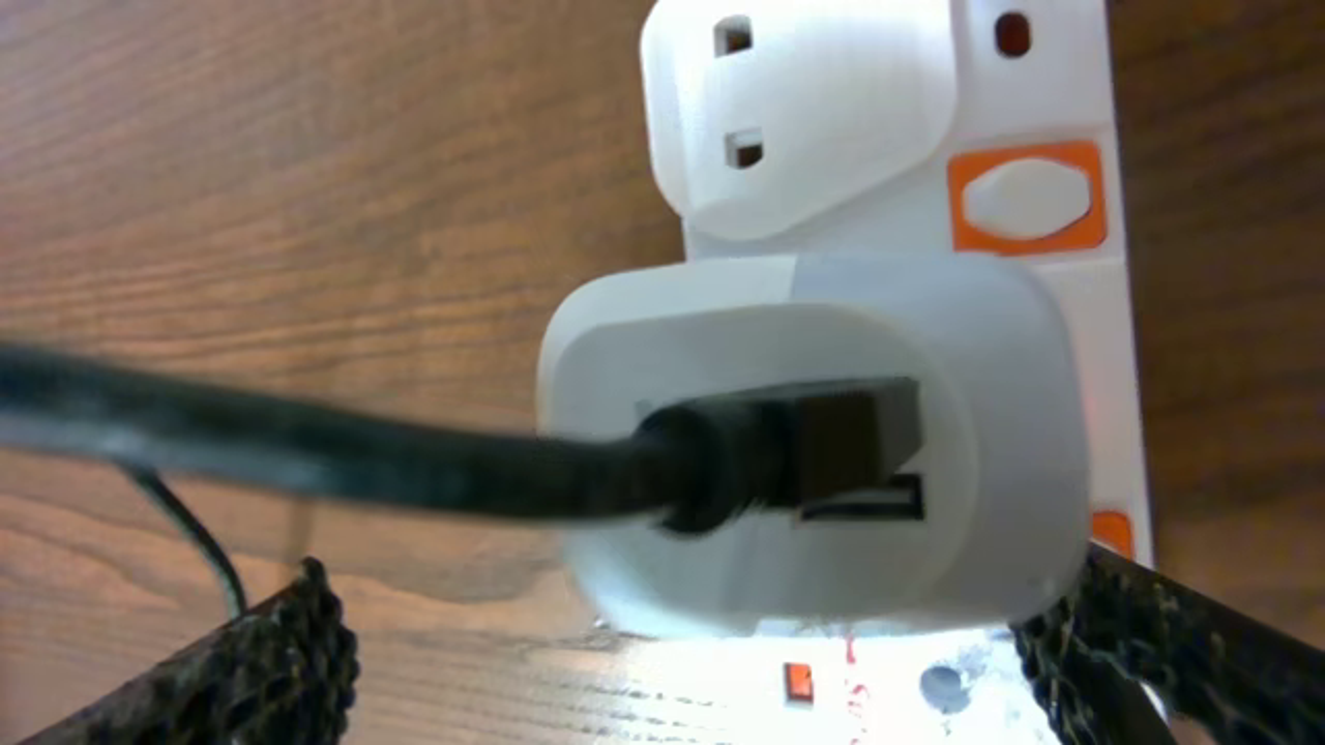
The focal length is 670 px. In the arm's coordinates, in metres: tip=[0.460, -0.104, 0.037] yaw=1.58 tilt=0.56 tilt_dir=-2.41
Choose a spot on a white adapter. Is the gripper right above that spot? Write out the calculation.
White adapter: at (669, 334)
Where the gripper would land: (654, 616)
Error right in the picture ≈ 0.006 m
Error up in the picture ≈ 0.040 m
Picture right, in the arm's axes = (cos(yaw), sin(yaw)) = (cos(1.58), sin(1.58)) = (-0.009, 1.000)
Picture up, in the arm's axes = (-sin(yaw), cos(yaw)) = (-1.000, -0.009)
Move = error right × picture right + error up × picture up = 0.006 × (-0.009, 1.000) + 0.040 × (-1.000, -0.009) = (-0.040, 0.006) m
New position = tip + move = (0.460, -0.104) + (-0.040, 0.006) = (0.420, -0.098) m
Length of the move = √((-0.040)² + 0.006²) = 0.040 m
Lined up (within 0.02 m)? 0.040 ≥ 0.02, so no
